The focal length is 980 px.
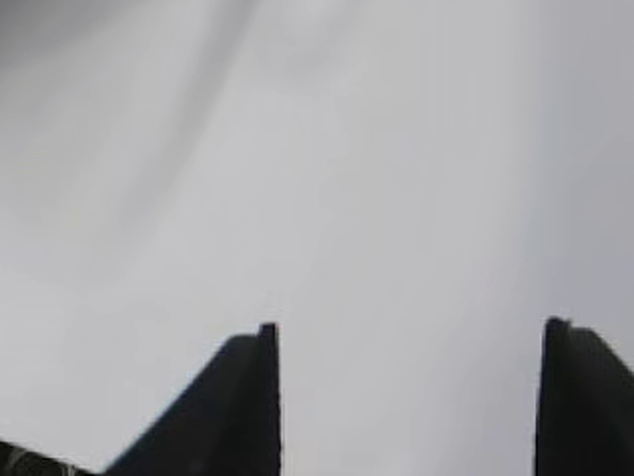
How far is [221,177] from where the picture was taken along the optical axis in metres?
0.39

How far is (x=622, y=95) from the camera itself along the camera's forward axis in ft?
1.26

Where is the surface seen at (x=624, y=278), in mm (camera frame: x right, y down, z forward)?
(122, 16, 383)

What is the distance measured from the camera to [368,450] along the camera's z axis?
384 mm

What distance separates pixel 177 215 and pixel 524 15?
15.8 cm

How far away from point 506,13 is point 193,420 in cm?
31.9

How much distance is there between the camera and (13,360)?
0.39 m

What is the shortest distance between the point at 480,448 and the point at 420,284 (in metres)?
0.07

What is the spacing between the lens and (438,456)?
0.38m

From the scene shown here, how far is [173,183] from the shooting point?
0.39m

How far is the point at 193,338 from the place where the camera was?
386 mm

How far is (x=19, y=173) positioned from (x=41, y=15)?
61 millimetres

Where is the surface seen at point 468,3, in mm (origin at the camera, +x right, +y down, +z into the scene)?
(60, -94, 385)

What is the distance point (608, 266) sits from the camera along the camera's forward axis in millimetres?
383

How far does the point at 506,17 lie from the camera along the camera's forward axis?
38.5 cm

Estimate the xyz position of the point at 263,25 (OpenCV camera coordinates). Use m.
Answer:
(-0.021, -0.084, 0.387)

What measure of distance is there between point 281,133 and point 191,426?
0.974 ft

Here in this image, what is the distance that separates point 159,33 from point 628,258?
20.5 centimetres
